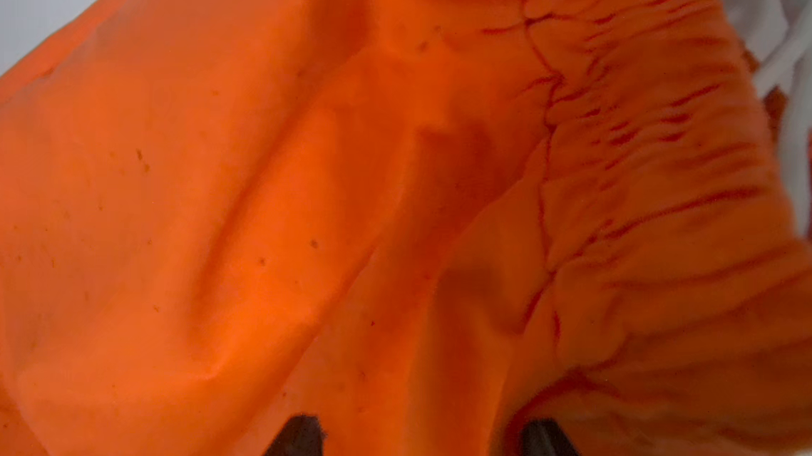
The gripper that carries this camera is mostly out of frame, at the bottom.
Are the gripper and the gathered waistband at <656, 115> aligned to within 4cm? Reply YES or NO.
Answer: NO
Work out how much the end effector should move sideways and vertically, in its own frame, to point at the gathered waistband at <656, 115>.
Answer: 5.3cm right and 5.0cm up
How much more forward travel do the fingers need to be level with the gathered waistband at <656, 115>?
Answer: 3.9cm
